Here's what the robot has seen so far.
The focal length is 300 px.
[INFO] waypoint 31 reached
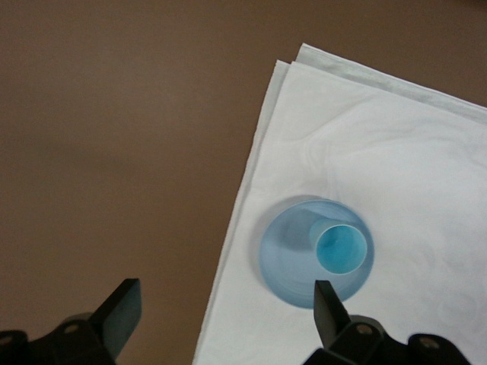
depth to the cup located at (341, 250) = 48.2cm.
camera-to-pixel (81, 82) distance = 48.0cm.
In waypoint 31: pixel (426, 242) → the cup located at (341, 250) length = 17.0cm.
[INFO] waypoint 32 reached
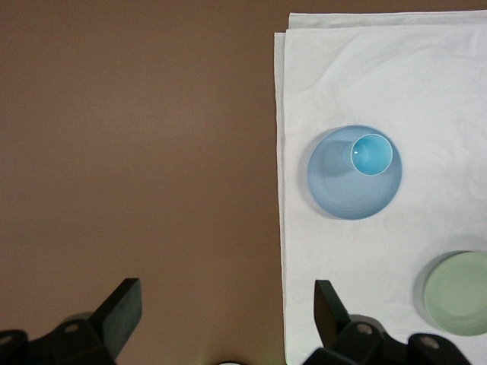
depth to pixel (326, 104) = 61.0cm.
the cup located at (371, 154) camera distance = 59.5cm.
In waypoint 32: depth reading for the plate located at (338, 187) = 62.8cm.
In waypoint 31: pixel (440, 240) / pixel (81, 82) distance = 67.1cm.
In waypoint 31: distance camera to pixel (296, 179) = 50.1cm.
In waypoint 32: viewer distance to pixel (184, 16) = 59.5cm.
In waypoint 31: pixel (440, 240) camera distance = 51.8cm.
